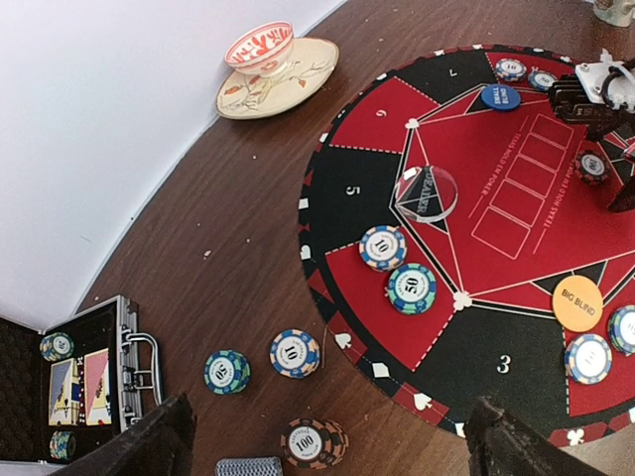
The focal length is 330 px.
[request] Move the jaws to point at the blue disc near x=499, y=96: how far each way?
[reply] Right 7.8 in, then up 4.4 in
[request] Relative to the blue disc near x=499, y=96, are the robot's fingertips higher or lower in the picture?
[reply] Lower
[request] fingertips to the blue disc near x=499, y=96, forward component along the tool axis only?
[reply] 12.3 in
